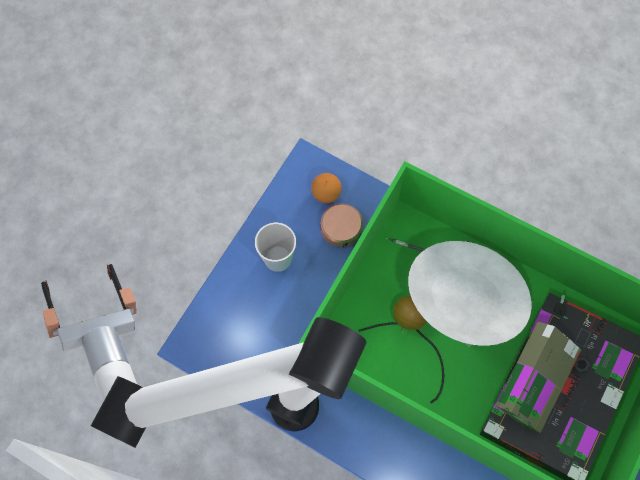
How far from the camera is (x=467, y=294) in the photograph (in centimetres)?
156.9

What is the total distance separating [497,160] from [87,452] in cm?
149.2

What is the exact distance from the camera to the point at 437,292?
156.0cm

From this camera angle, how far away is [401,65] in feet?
9.066

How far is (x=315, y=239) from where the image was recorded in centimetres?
172.8

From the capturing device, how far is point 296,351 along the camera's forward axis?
1.045m

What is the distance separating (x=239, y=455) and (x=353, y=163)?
945mm

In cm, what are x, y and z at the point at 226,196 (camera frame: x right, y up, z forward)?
(-28.8, 13.4, 261.1)

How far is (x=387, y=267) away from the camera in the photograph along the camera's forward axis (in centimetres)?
170.5

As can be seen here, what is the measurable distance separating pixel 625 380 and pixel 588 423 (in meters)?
0.108

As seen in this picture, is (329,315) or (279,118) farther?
(279,118)

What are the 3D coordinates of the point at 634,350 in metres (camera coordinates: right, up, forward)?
(0.585, -0.206, 1.580)

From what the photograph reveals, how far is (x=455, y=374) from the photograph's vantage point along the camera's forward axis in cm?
163.3

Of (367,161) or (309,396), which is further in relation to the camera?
(367,161)

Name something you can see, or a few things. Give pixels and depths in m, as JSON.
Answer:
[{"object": "cup", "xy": [276, 246], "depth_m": 1.718}, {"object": "box", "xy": [538, 376], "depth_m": 1.488}]

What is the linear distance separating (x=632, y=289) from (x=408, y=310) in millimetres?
410

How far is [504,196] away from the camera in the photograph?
2.611 m

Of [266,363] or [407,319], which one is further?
[407,319]
